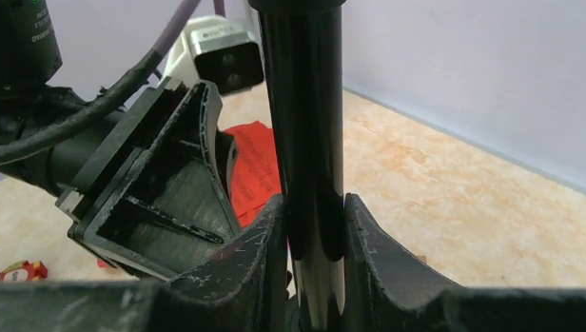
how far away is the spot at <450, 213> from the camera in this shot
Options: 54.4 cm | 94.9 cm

54.4 cm

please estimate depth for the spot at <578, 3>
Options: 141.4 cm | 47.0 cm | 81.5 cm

47.0 cm

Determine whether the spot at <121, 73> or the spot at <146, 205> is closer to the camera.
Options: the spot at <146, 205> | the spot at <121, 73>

the spot at <146, 205>

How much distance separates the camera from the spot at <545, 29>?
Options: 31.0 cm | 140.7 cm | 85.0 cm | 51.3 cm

51.3 cm

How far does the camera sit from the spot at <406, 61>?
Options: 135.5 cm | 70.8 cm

70.8 cm

